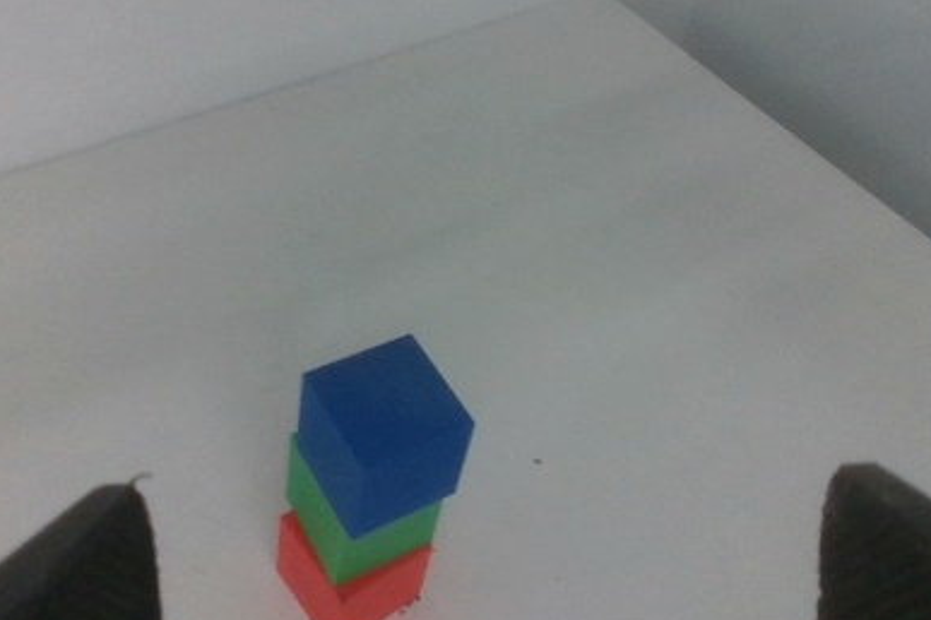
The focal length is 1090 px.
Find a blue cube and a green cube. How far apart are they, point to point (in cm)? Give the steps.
Blue cube: at (386, 424), depth: about 40.9 cm
Green cube: at (347, 553), depth: about 43.8 cm
Offset across the image: about 5.9 cm
Depth offset = 43.8 - 40.9 = 2.9 cm
Distance = sqrt(offset across the image^2 + depth offset^2) = sqrt(5.9^2 + 2.9^2) = 6.6 cm
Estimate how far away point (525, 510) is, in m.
0.563
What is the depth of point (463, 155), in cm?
74.0
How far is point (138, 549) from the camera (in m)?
0.111
